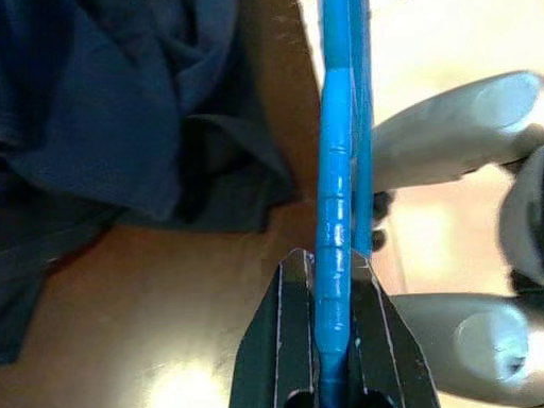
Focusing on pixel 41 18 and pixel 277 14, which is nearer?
pixel 41 18

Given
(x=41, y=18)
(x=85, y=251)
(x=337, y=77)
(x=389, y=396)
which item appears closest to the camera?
(x=389, y=396)

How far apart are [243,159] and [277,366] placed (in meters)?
0.217

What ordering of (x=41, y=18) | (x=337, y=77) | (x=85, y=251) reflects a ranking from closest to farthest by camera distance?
(x=337, y=77)
(x=41, y=18)
(x=85, y=251)

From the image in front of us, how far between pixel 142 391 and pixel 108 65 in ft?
0.620

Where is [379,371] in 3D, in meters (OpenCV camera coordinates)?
(0.017, 0.026, 0.066)

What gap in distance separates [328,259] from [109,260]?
0.787 feet

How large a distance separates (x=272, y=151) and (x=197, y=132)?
0.049m

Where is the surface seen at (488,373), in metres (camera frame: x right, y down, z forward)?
(0.172, 0.135, 0.337)

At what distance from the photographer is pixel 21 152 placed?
0.208 meters

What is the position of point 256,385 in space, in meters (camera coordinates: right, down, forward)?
(-0.002, 0.028, 0.066)

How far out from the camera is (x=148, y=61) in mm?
240

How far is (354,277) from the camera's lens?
0.280 ft

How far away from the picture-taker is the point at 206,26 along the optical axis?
26.5 centimetres

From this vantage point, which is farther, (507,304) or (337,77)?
(507,304)

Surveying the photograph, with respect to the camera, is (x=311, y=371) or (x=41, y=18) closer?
(x=311, y=371)

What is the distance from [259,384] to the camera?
0.066 m

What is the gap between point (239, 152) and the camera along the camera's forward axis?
10.68 inches

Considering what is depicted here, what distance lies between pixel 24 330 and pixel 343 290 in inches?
10.55

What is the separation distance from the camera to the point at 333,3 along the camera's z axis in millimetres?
87

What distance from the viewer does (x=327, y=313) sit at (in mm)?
72

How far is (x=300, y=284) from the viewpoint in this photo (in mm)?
84

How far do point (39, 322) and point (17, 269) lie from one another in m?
0.039
